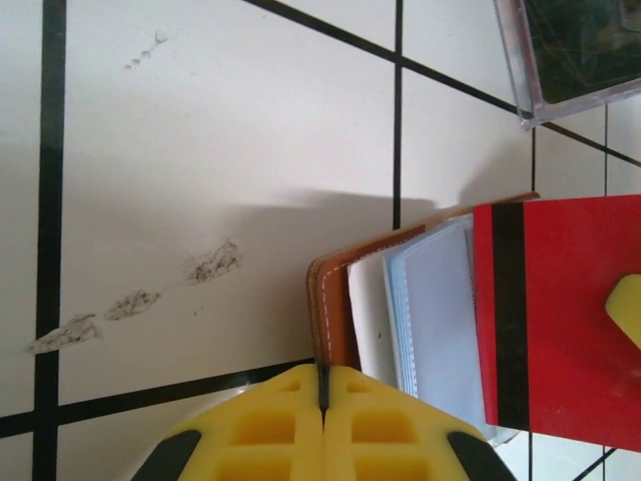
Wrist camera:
Along the tool axis, the red card @ (x=571, y=321) sits beyond the tool tip by 4.3 cm.
The lateral move that lines the hand up with the red card @ (x=571, y=321) is 8.7 cm to the right.
